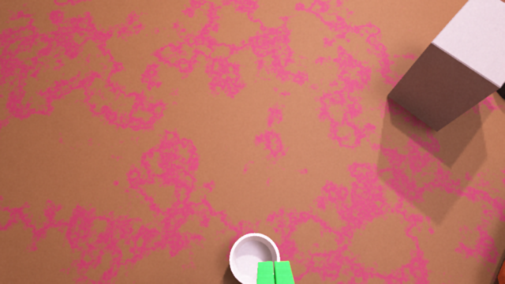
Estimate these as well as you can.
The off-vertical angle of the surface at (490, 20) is 90 degrees.
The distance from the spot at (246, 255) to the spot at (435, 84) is 22 centimetres.
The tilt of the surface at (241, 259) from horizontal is 0 degrees.
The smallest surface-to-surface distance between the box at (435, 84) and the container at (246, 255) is 19 centimetres.
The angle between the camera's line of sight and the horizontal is 69 degrees.
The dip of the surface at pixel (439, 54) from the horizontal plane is 90 degrees.
